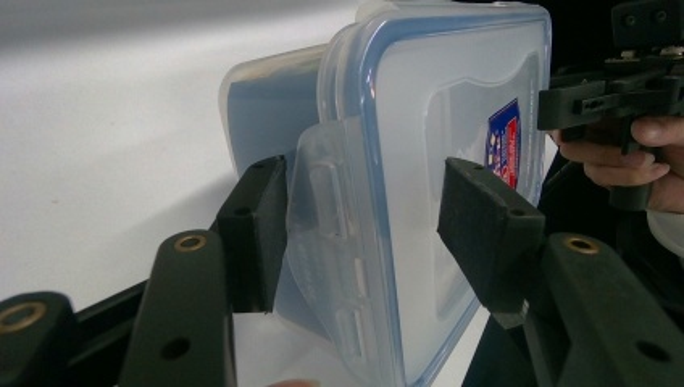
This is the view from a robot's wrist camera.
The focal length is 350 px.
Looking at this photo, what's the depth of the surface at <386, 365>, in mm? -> roughly 105 millimeters
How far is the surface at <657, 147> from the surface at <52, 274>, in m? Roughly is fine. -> roughly 0.36 meters
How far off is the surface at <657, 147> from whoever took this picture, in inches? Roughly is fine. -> roughly 10 inches
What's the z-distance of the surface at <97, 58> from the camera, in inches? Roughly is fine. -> roughly 6 inches
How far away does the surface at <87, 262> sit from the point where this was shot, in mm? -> roughly 129 millimeters
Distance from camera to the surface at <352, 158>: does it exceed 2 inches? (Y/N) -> Y
